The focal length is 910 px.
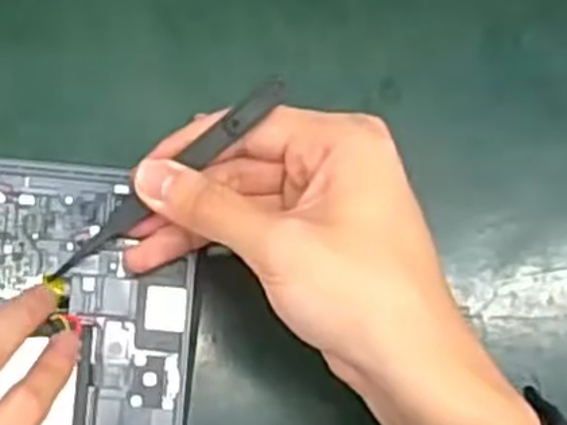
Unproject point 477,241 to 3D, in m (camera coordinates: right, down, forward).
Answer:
(0.080, 0.014, 0.424)

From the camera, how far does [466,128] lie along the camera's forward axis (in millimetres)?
433

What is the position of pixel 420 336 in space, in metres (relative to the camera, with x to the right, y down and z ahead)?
(0.044, 0.043, 0.323)

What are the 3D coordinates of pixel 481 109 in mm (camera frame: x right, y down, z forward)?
(82, -43, 437)

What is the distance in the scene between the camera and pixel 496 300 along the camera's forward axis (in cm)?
42.1

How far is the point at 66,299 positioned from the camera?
0.353m

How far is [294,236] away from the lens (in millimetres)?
315

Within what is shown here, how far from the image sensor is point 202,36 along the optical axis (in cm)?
41.3

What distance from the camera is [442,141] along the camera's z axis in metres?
0.428

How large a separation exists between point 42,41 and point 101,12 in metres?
0.029

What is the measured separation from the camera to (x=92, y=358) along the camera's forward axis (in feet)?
1.157

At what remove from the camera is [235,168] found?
0.356 m

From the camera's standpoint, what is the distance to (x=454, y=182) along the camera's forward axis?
0.426 meters
